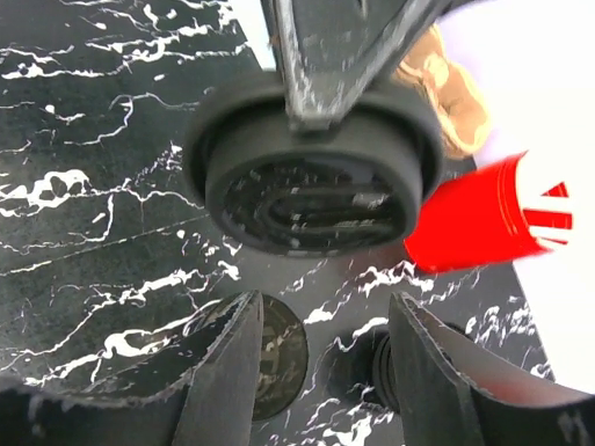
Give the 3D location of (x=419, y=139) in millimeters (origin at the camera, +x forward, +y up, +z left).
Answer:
(133, 25, -36)

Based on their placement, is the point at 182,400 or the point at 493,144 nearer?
the point at 182,400

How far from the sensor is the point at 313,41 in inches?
4.54

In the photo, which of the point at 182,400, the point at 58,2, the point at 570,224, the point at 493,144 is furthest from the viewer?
the point at 493,144

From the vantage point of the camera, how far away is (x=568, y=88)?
52.1 cm

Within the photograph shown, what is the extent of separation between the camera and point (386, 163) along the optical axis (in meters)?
0.124

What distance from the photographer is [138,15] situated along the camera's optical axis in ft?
1.387

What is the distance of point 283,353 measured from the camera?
41.8 centimetres

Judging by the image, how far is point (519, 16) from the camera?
544 millimetres

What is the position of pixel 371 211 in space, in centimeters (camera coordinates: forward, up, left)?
(14.7, 0.4, -2.4)

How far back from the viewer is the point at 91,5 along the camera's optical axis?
0.402 m

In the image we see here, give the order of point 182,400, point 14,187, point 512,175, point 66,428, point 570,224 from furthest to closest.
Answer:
point 570,224 > point 512,175 > point 14,187 > point 182,400 > point 66,428

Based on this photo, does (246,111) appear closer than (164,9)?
Yes

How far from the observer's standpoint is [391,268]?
1.682 feet

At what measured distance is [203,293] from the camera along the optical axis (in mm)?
394

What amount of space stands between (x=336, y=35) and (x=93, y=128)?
31.6cm

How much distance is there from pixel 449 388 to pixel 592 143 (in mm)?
566

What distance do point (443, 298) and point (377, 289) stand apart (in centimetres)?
10.8

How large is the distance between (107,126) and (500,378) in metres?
0.379

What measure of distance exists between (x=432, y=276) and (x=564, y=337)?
0.245 metres

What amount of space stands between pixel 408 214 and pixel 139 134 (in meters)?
0.315

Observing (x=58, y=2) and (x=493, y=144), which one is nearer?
(x=58, y=2)

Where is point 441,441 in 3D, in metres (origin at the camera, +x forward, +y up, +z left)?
(0.074, -0.037, -0.024)
